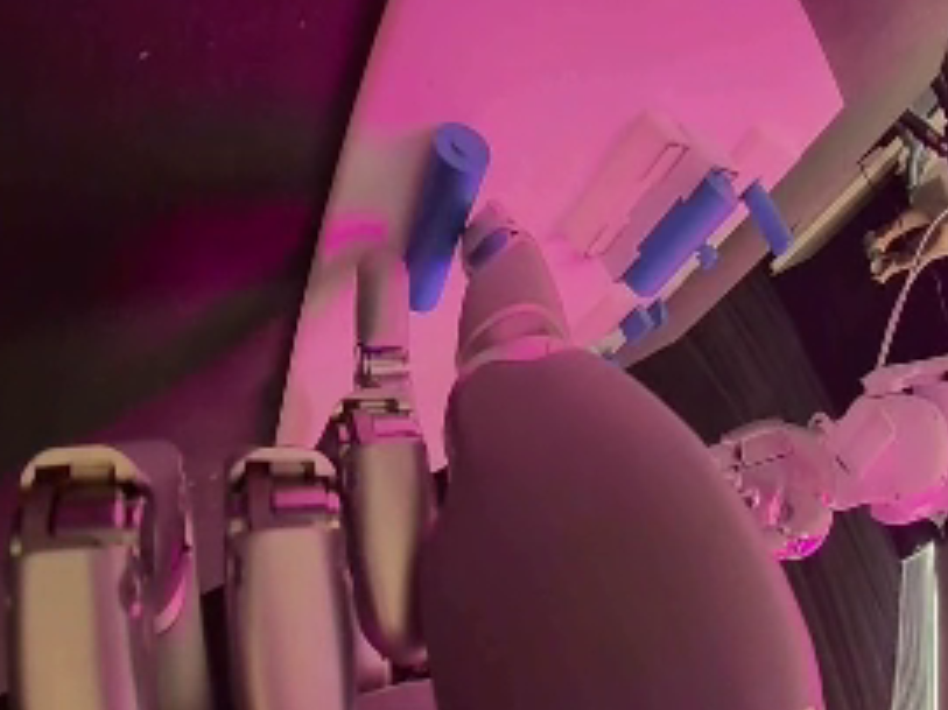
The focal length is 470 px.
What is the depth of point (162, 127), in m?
0.070
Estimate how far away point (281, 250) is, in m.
0.114
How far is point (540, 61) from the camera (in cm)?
10.8
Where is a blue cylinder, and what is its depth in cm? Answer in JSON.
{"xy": [460, 159], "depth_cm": 10.8}
